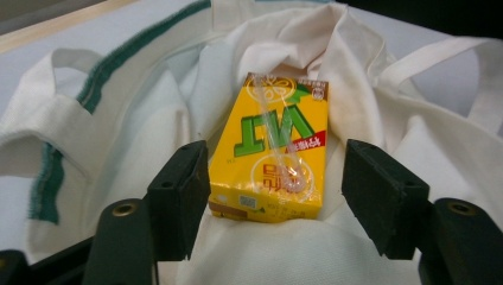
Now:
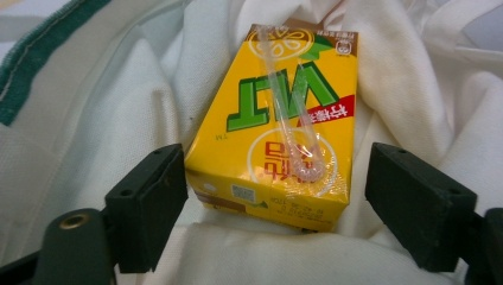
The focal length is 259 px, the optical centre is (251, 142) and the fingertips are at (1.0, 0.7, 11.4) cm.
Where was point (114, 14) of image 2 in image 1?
[152, 50]
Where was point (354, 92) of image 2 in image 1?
[325, 127]
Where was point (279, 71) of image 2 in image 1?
[270, 111]
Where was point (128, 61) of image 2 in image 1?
[157, 85]
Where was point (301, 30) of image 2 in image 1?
[287, 79]
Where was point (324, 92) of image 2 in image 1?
[304, 127]
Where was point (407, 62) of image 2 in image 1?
[361, 105]
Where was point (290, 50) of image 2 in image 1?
[278, 95]
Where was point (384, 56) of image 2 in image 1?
[347, 99]
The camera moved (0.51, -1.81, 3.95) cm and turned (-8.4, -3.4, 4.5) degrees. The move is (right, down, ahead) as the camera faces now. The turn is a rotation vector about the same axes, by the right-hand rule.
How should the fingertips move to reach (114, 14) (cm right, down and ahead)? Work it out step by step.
In image 1: (152, 50)
Lens distortion: small
Corrected for the turn = (152, 50) rotated by (8.4, 3.4, -4.5) degrees = (155, 15)
Shift in x = 155 - 114 = 41 px
Pixels from centre = 155 - 251 = -96 px
Depth = (focal length × move right - pixels from centre × move ahead) / shift = (259 × 0.51 - (-96) × 3.95) / 41 = (132.09 - (-379.2)) / 41 = 511.29 / 41 = 12.5 cm
Right of the camera ≈ -6.7 cm
Down from the camera ≈ -6.3 cm
Offset = (right, down, depth) - fingertips = (-6.7, -6.3, 12.5) - (1.0, 0.7, 11.4) = (-7.7, -7.0, 1.1) cm
Is that point where the fingertips would close? no
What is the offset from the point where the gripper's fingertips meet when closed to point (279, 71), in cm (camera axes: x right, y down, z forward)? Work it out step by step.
In image 1: (270, 111)
Lens distortion: small
Corrected for the turn = (270, 111) rotated by (8.4, 3.4, -4.5) degrees = (282, 69)
Shift in x = 282 - 279 = 3 px, too small to triangulate
Estimated depth ≈ 13.0 cm
Right of the camera = (x - centre x) × depth / focal length = (279 - 251) × 13.0 / 259 = 1.4 cm
Down from the camera = (y - centre y) × depth / focal length = (71 - 142) × 13.0 / 259 = -3.6 cm
Offset = (right, down, depth) - fingertips = (1.4, -3.6, 13.0) - (1.0, 0.7, 11.4) = (0.4, -4.3, 1.6) cm
Is that point where the fingertips would close? no
